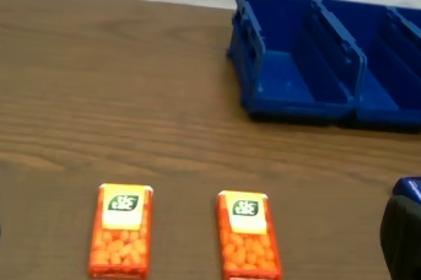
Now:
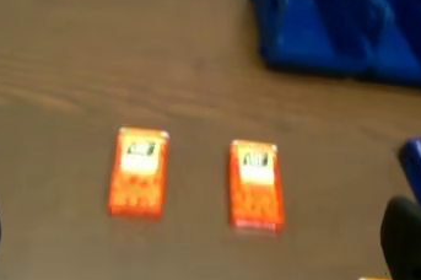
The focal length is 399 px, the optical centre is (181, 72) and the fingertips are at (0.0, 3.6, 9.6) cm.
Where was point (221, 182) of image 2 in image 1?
[211, 236]
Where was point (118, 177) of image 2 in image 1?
[100, 235]
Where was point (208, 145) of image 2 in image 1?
[194, 198]
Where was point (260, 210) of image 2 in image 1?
[255, 263]
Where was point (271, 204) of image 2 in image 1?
[266, 255]
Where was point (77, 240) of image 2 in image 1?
out of view
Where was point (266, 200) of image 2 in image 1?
[260, 251]
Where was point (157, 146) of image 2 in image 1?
[140, 200]
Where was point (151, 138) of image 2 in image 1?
[134, 192]
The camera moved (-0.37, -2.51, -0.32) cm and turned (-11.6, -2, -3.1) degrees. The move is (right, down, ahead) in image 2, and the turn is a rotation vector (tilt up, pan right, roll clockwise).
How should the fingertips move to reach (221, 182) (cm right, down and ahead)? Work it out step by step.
Same point in image 1: (211, 236)
Lens distortion: small
With the camera's turn undone = (211, 236) rotated by (11.6, 2, 3.1) degrees = (217, 150)
Shift in y = 150 - 182 = -32 px
Pixels from centre = 150 - 72 = 78 px
Depth = (focal length · move down - pixels from centre · move ahead) / shift = (399 · (-2.51) - 78 · (-0.32)) / (-32) = (-1001.49 - (-24.96)) / (-32) = -976.53 / (-32) = 30.5 cm
Right of the camera = (x - centre x) · depth / focal length = (221 - 181) · 30.5 / 399 = 3.1 cm
Down from the camera = (y - centre y) · depth / focal length = (182 - 72) · 30.5 / 399 = 8.4 cm
From the fingertips = (right, down, depth) - fingertips = (3.1, 8.4, 30.5) - (0.0, 3.6, 9.6) = (3.1, 4.8, 20.9) cm
Between the fingers? no
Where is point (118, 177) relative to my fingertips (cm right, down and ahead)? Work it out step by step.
Same point in image 1: (100, 235)
Lens distortion: small
With the camera's turn undone = (100, 235) rotated by (11.6, 2, 3.1) degrees = (113, 142)
Shift in y = 142 - 177 = -35 px
Pixels from centre = 142 - 72 = 70 px
Depth = (focal length · move down - pixels from centre · move ahead) / shift = (399 · (-2.51) - 70 · (-0.32)) / (-35) = (-1001.49 - (-22.4)) / (-35) = -979.09 / (-35) = 28.0 cm
Right of the camera = (x - centre x) · depth / focal length = (118 - 181) · 28.0 / 399 = -4.4 cm
Down from the camera = (y - centre y) · depth / focal length = (177 - 72) · 28.0 / 399 = 7.4 cm
From the fingertips = (right, down, depth) - fingertips = (-4.4, 7.4, 28.0) - (0.0, 3.6, 9.6) = (-4.4, 3.8, 18.4) cm
Between the fingers? no
